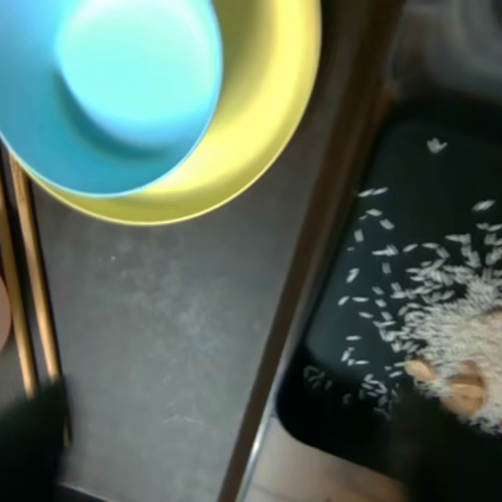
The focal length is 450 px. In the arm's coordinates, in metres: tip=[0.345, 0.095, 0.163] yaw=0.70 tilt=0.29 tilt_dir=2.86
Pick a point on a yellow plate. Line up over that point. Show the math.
Yellow plate: at (268, 27)
Spot straight below the gripper: (276, 254)
Offset right in the image ≈ -0.007 m
Offset up in the image ≈ 0.119 m
Image right, in the arm's axes = (cos(yaw), sin(yaw)) = (cos(0.70), sin(0.70)) = (0.765, 0.644)
Image up, in the arm's axes = (-sin(yaw), cos(yaw)) = (-0.644, 0.765)
Move = offset right × image right + offset up × image up = -0.007 × (0.765, 0.644) + 0.119 × (-0.644, 0.765) = (-0.082, 0.087) m
Goal = tip + move = (0.345, 0.095) + (-0.082, 0.087) = (0.263, 0.182) m
Length of the move = √((-0.082)² + 0.087²) = 0.120 m
Lined up already (within 0.02 m)? 0.120 ≥ 0.02, so no
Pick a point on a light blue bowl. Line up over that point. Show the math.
Light blue bowl: at (101, 69)
Spot straight below the gripper: (276, 254)
Offset right in the image ≈ -0.101 m
Offset up in the image ≈ 0.103 m
Image right, in the arm's axes = (cos(yaw), sin(yaw)) = (cos(0.70), sin(0.70)) = (0.765, 0.644)
Image up, in the arm's axes = (-sin(yaw), cos(yaw)) = (-0.644, 0.765)
Move = offset right × image right + offset up × image up = -0.101 × (0.765, 0.644) + 0.103 × (-0.644, 0.765) = (-0.144, 0.014) m
Goal = tip + move = (0.345, 0.095) + (-0.144, 0.014) = (0.201, 0.109) m
Length of the move = √((-0.144)² + 0.014²) = 0.145 m
Lined up already (within 0.02 m)? 0.145 ≥ 0.02, so no
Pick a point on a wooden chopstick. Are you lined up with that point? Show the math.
Wooden chopstick: at (9, 257)
Spot straight below the gripper: (276, 254)
Offset right in the image ≈ -0.171 m
Offset up in the image ≈ -0.009 m
Image right, in the arm's axes = (cos(yaw), sin(yaw)) = (cos(0.70), sin(0.70)) = (0.765, 0.644)
Image up, in the arm's axes = (-sin(yaw), cos(yaw)) = (-0.644, 0.765)
Move = offset right × image right + offset up × image up = -0.171 × (0.765, 0.644) + (-0.009) × (-0.644, 0.765) = (-0.125, -0.117) m
Goal = tip + move = (0.345, 0.095) + (-0.125, -0.117) = (0.220, -0.022) m
Length of the move = √((-0.125)² + (-0.117)²) = 0.171 m
Lined up (within 0.02 m)? 0.171 ≥ 0.02, so no
